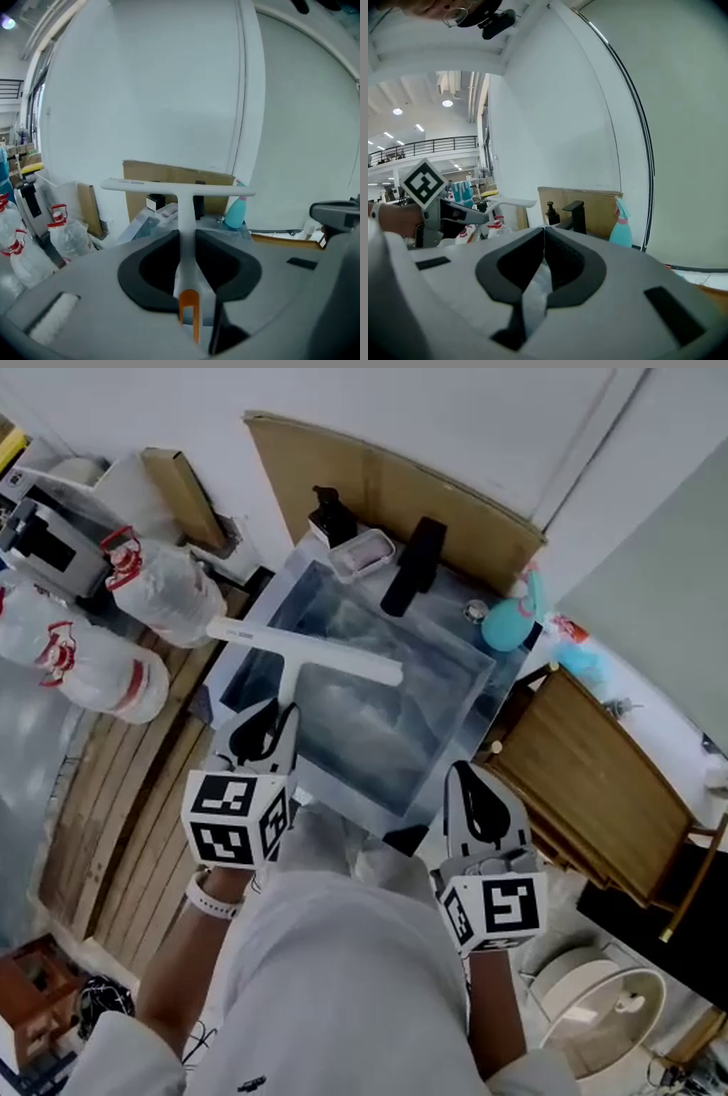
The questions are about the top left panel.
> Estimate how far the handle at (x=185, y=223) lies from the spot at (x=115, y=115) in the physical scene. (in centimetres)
68.8 cm or so.
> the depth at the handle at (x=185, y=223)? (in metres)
Looks like 0.105 m.
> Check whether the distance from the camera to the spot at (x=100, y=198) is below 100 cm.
Yes.
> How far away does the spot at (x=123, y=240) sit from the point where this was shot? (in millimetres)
Maybe 318 mm.
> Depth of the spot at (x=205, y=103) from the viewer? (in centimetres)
Around 41.2 cm.
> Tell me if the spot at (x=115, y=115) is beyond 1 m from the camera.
No.
